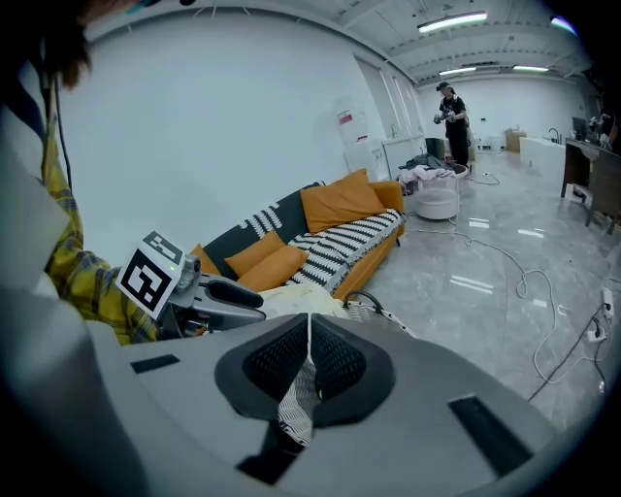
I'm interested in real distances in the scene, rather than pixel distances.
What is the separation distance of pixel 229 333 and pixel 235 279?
2.779 feet

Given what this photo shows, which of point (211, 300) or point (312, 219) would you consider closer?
point (211, 300)

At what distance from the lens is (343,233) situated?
32.45 inches

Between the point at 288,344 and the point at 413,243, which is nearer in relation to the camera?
the point at 288,344

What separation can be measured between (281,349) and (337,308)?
0.385 meters

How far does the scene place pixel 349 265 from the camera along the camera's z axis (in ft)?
1.999

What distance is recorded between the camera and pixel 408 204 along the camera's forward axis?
1534 mm

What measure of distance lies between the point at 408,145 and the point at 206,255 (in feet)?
8.210

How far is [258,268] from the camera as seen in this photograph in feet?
2.119

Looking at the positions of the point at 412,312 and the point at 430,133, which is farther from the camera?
the point at 430,133

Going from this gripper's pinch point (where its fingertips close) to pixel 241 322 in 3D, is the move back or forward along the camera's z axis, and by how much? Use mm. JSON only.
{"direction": "forward", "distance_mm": 62}

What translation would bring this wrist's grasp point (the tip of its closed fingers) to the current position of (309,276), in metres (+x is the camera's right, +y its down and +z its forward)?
(-0.007, 0.086, 0.526)

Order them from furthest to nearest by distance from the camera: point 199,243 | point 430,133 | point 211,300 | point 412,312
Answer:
point 430,133
point 199,243
point 412,312
point 211,300

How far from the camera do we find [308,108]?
103.4cm

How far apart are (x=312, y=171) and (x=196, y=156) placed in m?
0.876

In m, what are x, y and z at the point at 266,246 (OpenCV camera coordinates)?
(-0.271, 0.009, 0.840)

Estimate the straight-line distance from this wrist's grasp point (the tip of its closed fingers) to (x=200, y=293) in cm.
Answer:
14.8

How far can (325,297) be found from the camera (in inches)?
18.19

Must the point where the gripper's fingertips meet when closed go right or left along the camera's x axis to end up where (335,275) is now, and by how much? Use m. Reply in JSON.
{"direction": "right", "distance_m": 0.102}

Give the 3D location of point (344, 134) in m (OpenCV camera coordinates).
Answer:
(0.325, -1.098, 1.244)

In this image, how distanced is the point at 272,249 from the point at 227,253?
0.275 meters

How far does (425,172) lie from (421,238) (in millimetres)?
524

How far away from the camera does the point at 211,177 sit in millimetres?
752

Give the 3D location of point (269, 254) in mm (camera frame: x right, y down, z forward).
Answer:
(-250, 60, 829)

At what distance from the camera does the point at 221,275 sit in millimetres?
763

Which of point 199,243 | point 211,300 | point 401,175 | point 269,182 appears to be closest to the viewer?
point 211,300

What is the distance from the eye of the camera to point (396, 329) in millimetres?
314
